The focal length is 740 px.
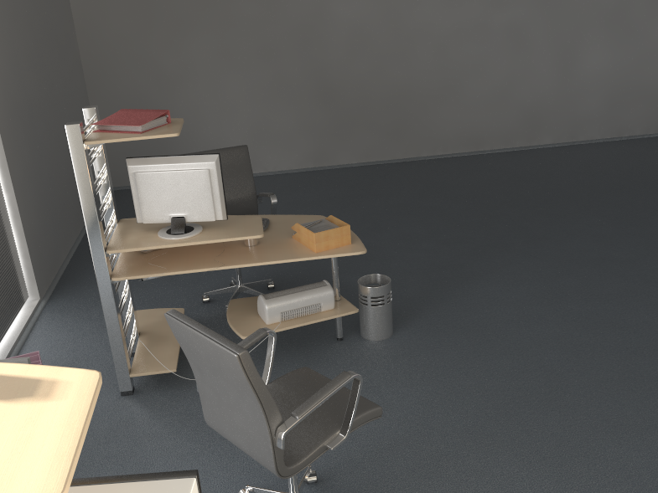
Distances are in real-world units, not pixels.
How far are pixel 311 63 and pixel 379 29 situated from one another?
817mm

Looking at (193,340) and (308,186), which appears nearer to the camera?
(193,340)

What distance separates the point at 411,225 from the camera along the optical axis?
21.7ft

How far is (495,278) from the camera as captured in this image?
542cm

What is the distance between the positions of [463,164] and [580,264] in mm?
3047

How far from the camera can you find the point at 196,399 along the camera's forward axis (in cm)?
414

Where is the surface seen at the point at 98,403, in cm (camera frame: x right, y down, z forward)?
(-131, 89, 418)

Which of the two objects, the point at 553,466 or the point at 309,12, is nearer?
the point at 553,466

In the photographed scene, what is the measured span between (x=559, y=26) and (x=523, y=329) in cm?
496

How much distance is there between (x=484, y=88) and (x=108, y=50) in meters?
4.14

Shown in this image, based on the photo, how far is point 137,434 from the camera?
152 inches

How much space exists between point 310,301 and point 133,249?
1068 millimetres

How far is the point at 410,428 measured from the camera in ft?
12.3

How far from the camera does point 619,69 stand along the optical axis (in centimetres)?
864

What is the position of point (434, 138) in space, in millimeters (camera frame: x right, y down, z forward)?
(1221, -1248, 8662)

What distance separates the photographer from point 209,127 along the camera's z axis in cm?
831

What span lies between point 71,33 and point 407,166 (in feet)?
12.5

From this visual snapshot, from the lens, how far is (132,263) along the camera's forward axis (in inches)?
164

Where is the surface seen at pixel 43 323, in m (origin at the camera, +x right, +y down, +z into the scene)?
(-2.02, 0.54, 5.22)

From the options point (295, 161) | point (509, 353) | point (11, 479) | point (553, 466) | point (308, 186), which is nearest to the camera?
point (11, 479)

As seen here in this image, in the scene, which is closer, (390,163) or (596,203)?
(596,203)

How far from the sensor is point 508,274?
17.9 ft

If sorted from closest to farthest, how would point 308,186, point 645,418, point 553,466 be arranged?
point 553,466, point 645,418, point 308,186
